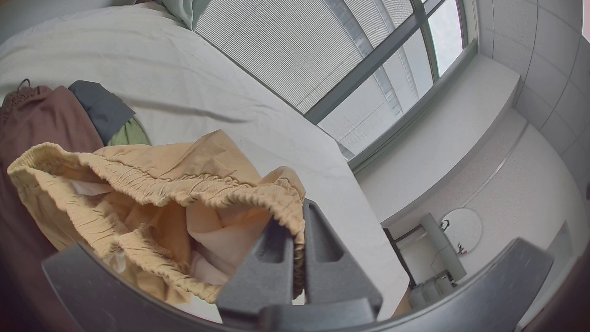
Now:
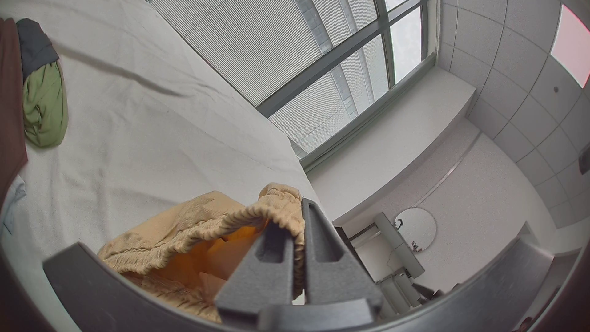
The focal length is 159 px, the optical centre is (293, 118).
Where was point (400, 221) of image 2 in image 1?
[447, 222]
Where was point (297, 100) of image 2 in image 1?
[343, 105]
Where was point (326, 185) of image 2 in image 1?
[374, 186]
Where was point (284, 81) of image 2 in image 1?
[329, 87]
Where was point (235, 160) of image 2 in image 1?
[299, 174]
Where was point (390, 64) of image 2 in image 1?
[432, 57]
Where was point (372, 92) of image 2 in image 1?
[416, 89]
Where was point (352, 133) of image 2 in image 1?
[399, 133]
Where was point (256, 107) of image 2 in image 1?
[304, 115]
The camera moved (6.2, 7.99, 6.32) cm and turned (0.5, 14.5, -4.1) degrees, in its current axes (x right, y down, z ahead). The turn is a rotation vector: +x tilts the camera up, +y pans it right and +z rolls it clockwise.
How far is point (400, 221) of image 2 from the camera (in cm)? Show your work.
In image 1: (447, 222)
Lens distortion: too large to triangulate
Depth ≈ 188.1 cm
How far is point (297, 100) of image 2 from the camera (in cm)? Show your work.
In image 1: (343, 105)
Lens distortion: small
With the camera's turn undone = (343, 105) rotated by (-0.5, -14.5, 4.1) degrees = (302, 109)
Disparity in y = 109 - 100 = 9 px, too small to triangulate
Depth ≈ 156.1 cm
